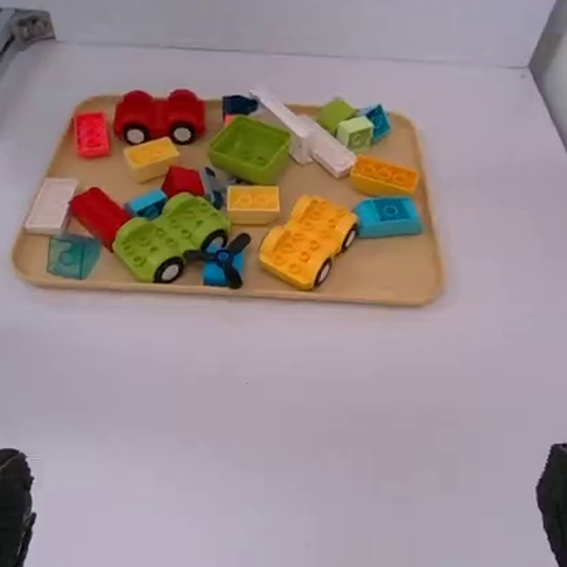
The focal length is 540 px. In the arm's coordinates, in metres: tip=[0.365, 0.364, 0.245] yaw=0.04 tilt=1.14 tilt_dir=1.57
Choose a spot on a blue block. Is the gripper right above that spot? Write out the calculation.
Blue block: pixel (383, 216)
Going straight down, the gripper lands: below the image
Error right in the image ~ 0.106 m
Error up in the image ~ 0.330 m
Image right, in the arm's axes = (cos(yaw), sin(yaw)) = (cos(0.04), sin(0.04)) = (0.999, 0.040)
Image up, in the arm's axes = (-sin(yaw), cos(yaw)) = (-0.040, 0.999)
Move = error right * image right + error up * image up = 0.106 * (0.999, 0.040) + 0.330 * (-0.040, 0.999) = (0.093, 0.334) m
Target = tip + move = (0.365, 0.364) + (0.093, 0.334) = (0.458, 0.698) m
Distance to move = sqrt(0.093**2 + 0.334**2) = 0.347 m
Lined up (within 0.02 m)? 0.347 >= 0.02, so no
